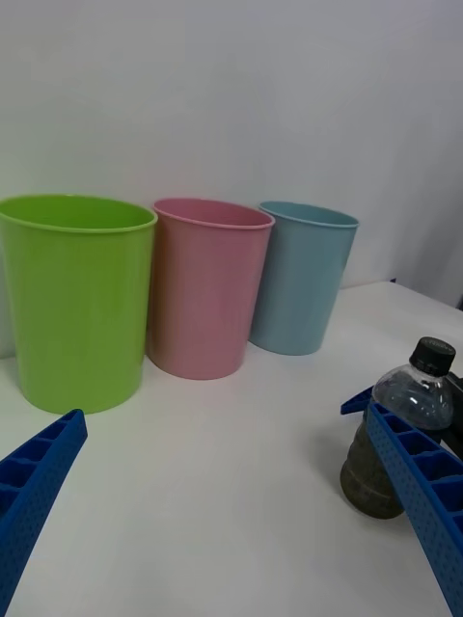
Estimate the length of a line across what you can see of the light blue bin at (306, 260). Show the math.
Real size ≈ 26.1 cm
Edge pixels: (288, 353), (310, 206)
Size in the image = √((310 − 288)² + (353 − 206)²) = 149 px
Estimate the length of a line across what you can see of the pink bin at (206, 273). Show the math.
Real size ≈ 26.6 cm
Edge pixels: (177, 375), (216, 201)
Size in the image = √((216 − 177)² + (375 − 201)²) = 178 px
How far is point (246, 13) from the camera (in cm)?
51.9
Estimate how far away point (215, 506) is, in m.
0.339
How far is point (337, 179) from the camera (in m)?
0.767
